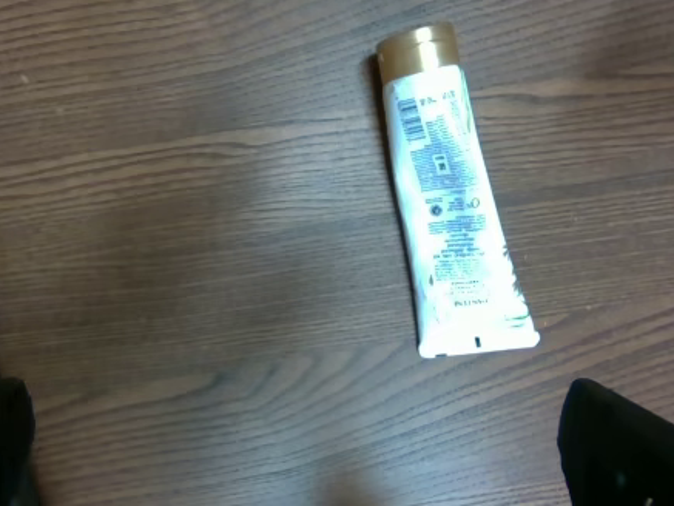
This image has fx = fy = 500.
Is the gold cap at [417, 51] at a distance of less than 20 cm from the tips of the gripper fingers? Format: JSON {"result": false}
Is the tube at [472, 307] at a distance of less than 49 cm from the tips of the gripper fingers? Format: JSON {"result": true}
